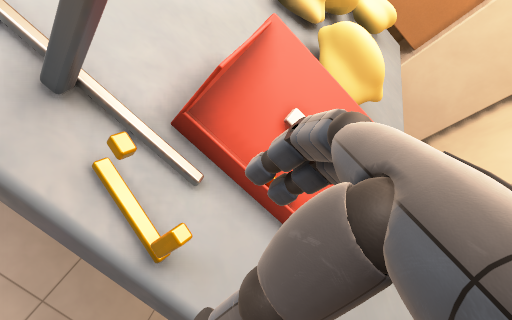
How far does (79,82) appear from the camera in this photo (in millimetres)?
303

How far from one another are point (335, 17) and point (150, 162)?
92.8cm

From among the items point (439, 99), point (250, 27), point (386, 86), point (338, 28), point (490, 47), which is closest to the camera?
point (250, 27)

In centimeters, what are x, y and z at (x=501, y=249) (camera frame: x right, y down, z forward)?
(3.7, 1.3, 4.5)

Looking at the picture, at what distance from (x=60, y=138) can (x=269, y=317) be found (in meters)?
0.274

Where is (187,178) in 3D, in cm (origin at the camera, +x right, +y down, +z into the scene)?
(-7.6, 2.0, 33.8)

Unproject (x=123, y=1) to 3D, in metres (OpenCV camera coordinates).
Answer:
(-0.178, -0.213, 0.410)

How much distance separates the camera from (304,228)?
0.075 meters

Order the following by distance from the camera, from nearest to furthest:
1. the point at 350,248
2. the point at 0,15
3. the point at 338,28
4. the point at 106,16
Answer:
the point at 350,248 < the point at 0,15 < the point at 106,16 < the point at 338,28

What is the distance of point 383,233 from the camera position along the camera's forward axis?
6.5cm

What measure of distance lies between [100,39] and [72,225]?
8.79 inches

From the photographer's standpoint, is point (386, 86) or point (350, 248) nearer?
point (350, 248)

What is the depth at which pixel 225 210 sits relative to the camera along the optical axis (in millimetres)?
358

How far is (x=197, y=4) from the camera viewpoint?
0.522m

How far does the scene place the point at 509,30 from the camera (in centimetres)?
146.7

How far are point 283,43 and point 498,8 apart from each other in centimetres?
159.4

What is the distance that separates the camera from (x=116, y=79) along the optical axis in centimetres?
34.5

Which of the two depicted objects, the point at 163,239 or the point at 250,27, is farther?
the point at 250,27

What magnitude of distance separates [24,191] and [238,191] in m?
0.216

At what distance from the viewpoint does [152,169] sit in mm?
322

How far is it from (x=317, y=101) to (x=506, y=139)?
153.4 centimetres

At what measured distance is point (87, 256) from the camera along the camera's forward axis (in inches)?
10.63

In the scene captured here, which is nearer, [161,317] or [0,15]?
[0,15]
